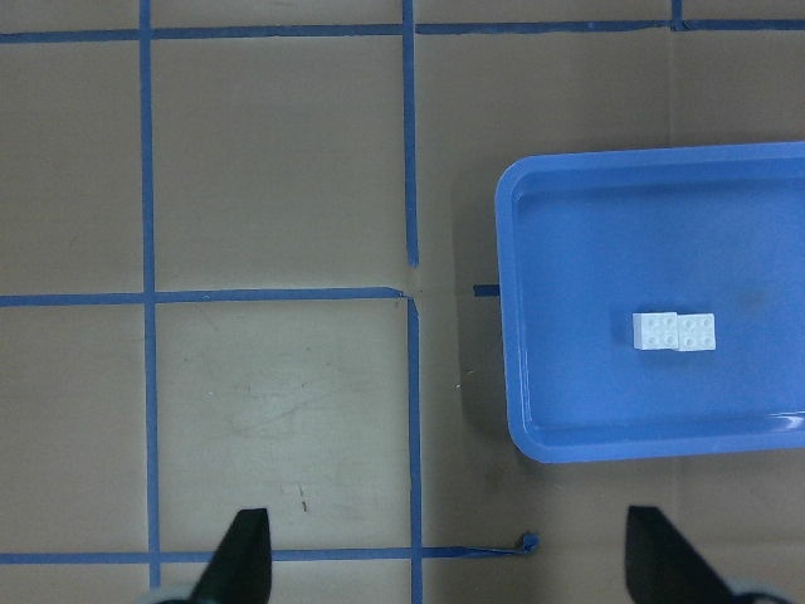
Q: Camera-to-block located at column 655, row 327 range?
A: 20 inches or so.
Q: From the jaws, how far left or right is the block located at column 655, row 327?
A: From here, 8 inches right.
